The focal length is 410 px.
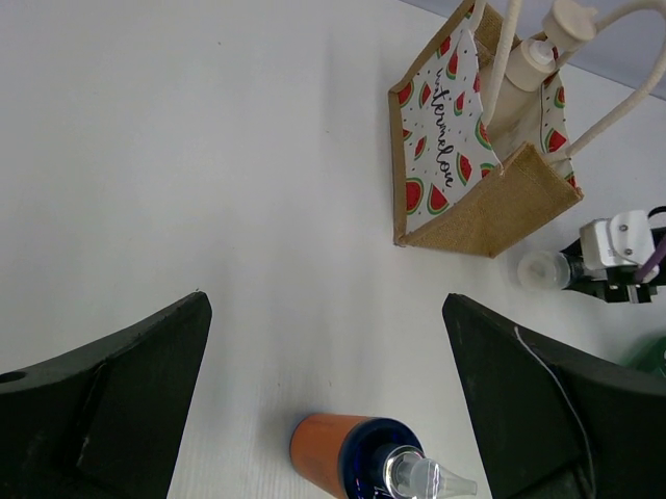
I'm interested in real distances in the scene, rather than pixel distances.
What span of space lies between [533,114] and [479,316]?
1.251ft

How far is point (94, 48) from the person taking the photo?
410mm

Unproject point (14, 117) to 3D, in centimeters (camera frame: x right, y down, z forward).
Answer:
(-28.8, -12.2, 36.0)

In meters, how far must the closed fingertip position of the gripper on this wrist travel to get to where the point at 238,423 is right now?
0.240

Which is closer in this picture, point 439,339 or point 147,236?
point 147,236

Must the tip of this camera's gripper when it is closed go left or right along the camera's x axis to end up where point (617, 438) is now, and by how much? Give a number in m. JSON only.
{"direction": "right", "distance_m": 0.045}

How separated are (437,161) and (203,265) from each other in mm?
252

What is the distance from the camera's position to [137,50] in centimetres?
42.6

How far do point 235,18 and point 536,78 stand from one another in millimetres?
349

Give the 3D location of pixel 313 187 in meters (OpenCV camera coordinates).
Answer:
(-0.023, -0.071, 0.442)

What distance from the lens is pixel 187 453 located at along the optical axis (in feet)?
1.048

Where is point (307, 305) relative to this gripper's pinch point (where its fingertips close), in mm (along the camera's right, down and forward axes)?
(-24, 31, 246)

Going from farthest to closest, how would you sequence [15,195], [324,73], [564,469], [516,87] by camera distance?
1. [324,73]
2. [516,87]
3. [15,195]
4. [564,469]

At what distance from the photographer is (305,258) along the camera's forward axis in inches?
16.15

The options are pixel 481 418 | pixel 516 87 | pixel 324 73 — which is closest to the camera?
pixel 481 418

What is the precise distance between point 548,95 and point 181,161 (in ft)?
1.232

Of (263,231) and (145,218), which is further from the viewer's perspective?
(263,231)

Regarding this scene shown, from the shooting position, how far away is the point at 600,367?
83 millimetres

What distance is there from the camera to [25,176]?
0.347m

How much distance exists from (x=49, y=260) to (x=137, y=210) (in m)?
0.081

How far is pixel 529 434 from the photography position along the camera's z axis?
90mm

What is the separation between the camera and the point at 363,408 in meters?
0.380

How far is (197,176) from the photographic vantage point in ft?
1.314

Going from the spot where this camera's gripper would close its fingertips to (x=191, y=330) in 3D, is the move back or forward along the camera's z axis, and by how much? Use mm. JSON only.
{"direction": "back", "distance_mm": 18}

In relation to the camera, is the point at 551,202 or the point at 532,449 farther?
the point at 551,202

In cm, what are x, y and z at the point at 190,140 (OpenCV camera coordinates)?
(-14.6, -11.5, 41.1)

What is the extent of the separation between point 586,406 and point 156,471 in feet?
0.333
